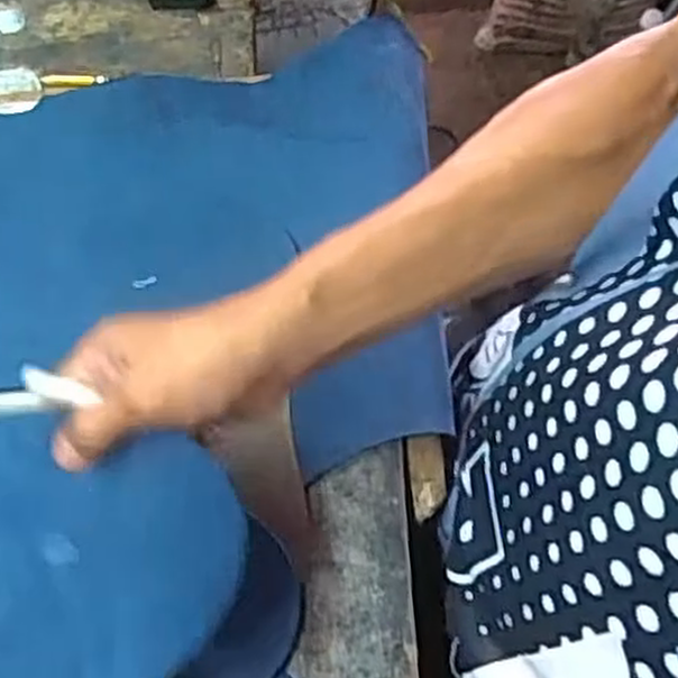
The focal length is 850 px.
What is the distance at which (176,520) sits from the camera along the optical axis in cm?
40.3

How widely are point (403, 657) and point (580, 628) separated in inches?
6.13

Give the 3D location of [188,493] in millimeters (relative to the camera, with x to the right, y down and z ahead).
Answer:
(-73, 70, 404)

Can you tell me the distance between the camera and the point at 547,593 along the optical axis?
35.2 centimetres

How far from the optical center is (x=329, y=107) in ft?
1.94

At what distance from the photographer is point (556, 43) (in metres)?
1.74

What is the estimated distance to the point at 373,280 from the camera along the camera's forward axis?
40.5 centimetres

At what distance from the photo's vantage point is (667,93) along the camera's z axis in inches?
15.32

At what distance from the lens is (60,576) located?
0.41 meters

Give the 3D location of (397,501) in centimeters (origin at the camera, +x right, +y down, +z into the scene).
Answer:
(2.8, 8.6, 50.0)

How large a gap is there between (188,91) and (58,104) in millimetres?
102

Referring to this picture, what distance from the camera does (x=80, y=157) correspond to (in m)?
0.56

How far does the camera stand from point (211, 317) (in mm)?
398

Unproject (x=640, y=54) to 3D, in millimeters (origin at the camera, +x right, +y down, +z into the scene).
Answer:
(133, -131, 392)
